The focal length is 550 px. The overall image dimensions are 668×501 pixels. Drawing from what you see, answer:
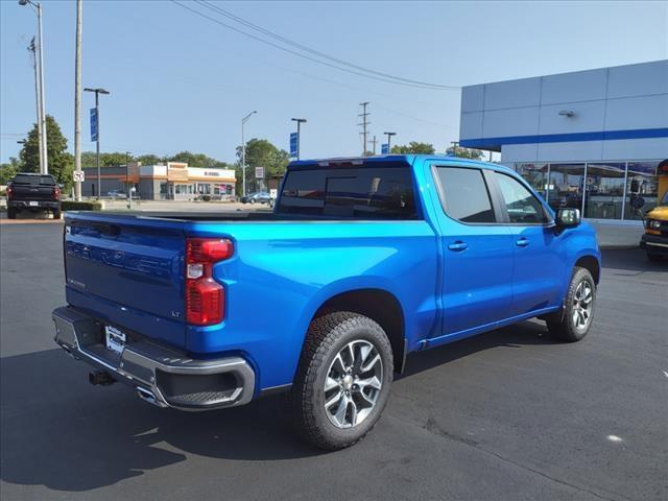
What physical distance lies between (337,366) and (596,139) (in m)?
21.9

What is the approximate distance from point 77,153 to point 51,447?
26.3 m

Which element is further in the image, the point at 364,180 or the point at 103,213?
the point at 364,180

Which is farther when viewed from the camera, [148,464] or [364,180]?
[364,180]

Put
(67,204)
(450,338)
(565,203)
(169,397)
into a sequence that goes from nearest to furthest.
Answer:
(169,397) < (450,338) < (565,203) < (67,204)

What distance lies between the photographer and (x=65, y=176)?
202 feet

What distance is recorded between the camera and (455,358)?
17.3ft

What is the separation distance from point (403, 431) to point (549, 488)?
101cm

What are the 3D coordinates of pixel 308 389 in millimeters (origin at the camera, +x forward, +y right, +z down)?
(3160, -148, 807)

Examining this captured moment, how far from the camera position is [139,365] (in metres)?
2.91

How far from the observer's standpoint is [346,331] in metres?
3.32

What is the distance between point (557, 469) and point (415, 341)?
121 centimetres

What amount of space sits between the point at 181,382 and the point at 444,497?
1.52 m

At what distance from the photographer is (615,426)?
12.4 feet

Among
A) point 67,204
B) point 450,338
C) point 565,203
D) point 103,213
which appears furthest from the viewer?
point 67,204

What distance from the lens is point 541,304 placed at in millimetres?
5230

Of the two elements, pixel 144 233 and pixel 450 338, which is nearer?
pixel 144 233

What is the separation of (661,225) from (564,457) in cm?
1078

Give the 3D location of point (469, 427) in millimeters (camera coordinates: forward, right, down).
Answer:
(3756, 931, 1218)

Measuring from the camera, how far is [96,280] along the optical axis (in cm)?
353

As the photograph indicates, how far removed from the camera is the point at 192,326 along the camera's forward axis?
277cm

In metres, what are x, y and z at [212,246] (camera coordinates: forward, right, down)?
(2.74, -0.61, -0.02)

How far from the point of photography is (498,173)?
494cm
